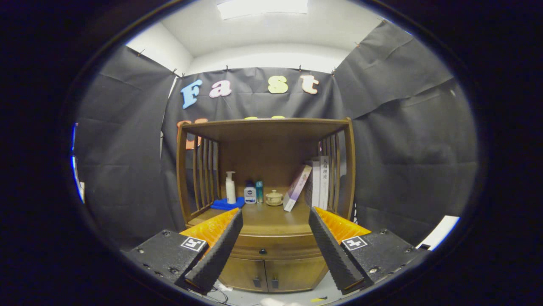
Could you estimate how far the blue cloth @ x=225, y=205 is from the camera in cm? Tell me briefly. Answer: The depth is 55.2 cm.
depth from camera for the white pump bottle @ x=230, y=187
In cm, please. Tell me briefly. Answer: 61.4 cm, roughly.
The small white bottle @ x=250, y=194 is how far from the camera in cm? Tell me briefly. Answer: 65.0 cm, roughly.
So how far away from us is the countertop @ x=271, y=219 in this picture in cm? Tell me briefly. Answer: Roughly 48.1 cm from the viewpoint.
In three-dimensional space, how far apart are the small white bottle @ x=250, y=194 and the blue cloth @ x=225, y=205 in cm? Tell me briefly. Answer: ~14.6 cm
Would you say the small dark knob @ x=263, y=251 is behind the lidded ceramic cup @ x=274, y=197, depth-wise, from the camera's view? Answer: no
